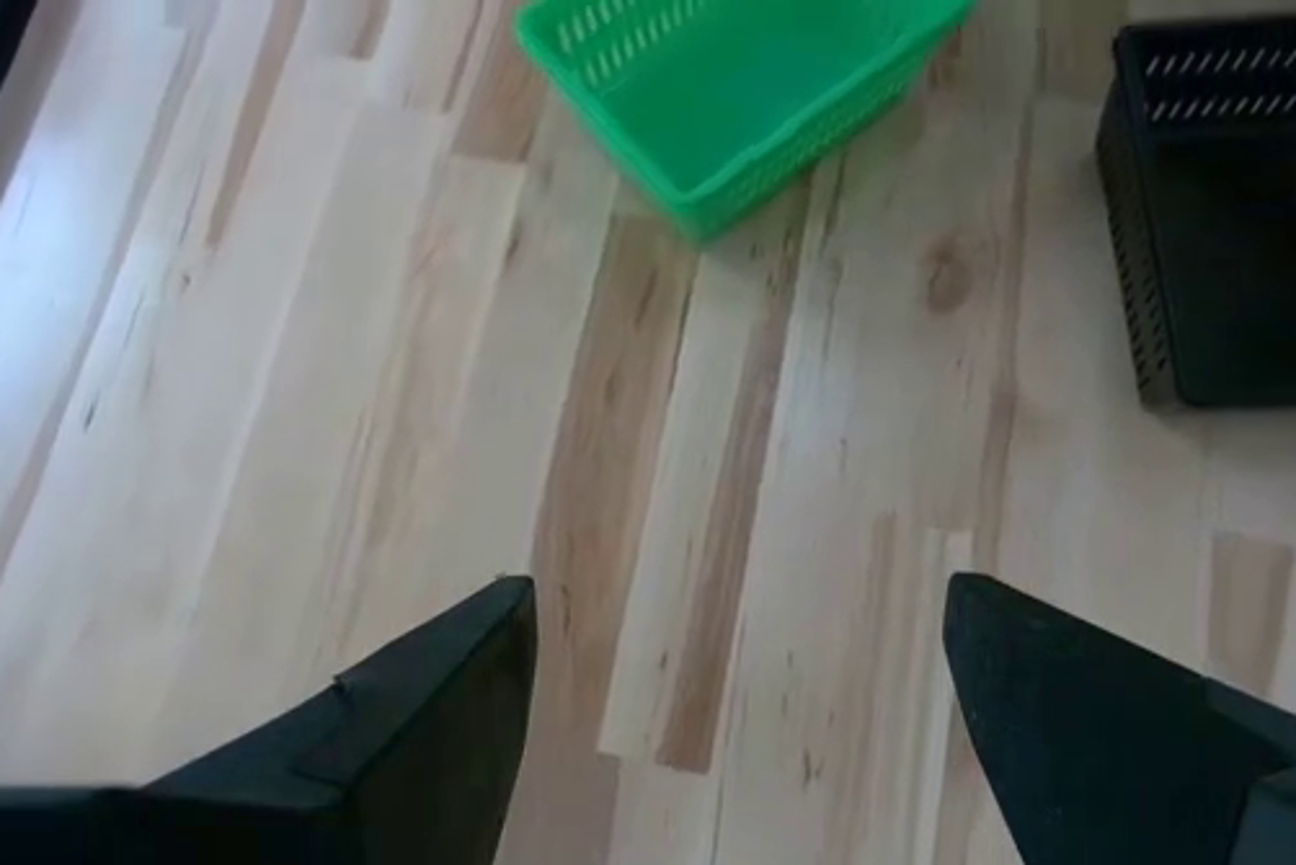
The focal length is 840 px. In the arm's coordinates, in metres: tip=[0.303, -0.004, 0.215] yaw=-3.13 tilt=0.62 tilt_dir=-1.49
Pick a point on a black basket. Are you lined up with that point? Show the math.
Black basket: at (1292, 220)
Where the gripper would land if it went straight down: (738, 675)
Error right in the image ≈ 0.247 m
Error up in the image ≈ 0.191 m
Image right, in the arm's axes = (cos(yaw), sin(yaw)) = (cos(-3.13), sin(-3.13)) = (-1.000, -0.012)
Image up, in the arm's axes = (-sin(yaw), cos(yaw)) = (0.012, -1.000)
Move = error right × image right + error up × image up = 0.247 × (-1.000, -0.012) + 0.191 × (0.012, -1.000) = (-0.245, -0.194) m
Goal = tip + move = (0.303, -0.004) + (-0.245, -0.194) = (0.058, -0.198) m
Length of the move = √((-0.245)² + (-0.194)²) = 0.313 m
Lined up (within 0.02 m)? 0.313 ≥ 0.02, so no
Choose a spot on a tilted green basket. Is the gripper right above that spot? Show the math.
Tilted green basket: at (724, 76)
Where the gripper would land if it went straight down: (738, 675)
Error right in the image ≈ 0.000 m
Error up in the image ≈ 0.274 m
Image right, in the arm's axes = (cos(yaw), sin(yaw)) = (cos(-3.13), sin(-3.13)) = (-1.000, -0.012)
Image up, in the arm's axes = (-sin(yaw), cos(yaw)) = (0.012, -1.000)
Move = error right × image right + error up × image up = 0.000 × (-1.000, -0.012) + 0.274 × (0.012, -1.000) = (0.003, -0.274) m
Goal = tip + move = (0.303, -0.004) + (0.003, -0.274) = (0.306, -0.278) m
Length of the move = √(0.003² + (-0.274)²) = 0.274 m
Lined up (within 0.02 m)? 0.274 ≥ 0.02, so no
